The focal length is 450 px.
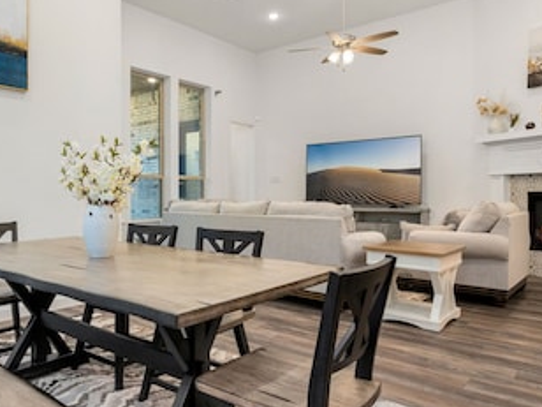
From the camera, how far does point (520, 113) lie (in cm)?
636

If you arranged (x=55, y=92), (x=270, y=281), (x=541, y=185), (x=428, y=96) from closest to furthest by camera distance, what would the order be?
(x=270, y=281) < (x=55, y=92) < (x=541, y=185) < (x=428, y=96)

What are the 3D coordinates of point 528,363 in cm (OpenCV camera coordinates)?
(145, 94, 310)

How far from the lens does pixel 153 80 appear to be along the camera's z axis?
6.66m

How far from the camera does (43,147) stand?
3451 millimetres

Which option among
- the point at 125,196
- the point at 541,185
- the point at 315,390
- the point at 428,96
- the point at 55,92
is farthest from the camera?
the point at 428,96

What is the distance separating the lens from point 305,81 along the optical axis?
8.25 metres

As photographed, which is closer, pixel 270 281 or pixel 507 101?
pixel 270 281

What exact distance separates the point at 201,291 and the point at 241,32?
268 inches

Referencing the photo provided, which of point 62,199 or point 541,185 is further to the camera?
point 541,185

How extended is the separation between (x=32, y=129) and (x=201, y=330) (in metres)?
2.68

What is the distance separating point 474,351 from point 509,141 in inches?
151

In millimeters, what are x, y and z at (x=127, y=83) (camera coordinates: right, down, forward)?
(-1989, -1647, 5924)

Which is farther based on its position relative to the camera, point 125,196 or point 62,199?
point 62,199

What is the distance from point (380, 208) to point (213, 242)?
5111 millimetres

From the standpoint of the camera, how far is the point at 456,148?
705 centimetres

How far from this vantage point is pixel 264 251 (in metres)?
4.30

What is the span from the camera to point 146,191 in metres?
6.53

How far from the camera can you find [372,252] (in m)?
3.98

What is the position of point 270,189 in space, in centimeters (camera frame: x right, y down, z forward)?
(-11, -27, 864)

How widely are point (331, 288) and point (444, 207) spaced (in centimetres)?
636

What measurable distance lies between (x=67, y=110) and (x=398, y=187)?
201 inches

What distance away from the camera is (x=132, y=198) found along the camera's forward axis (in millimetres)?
6260
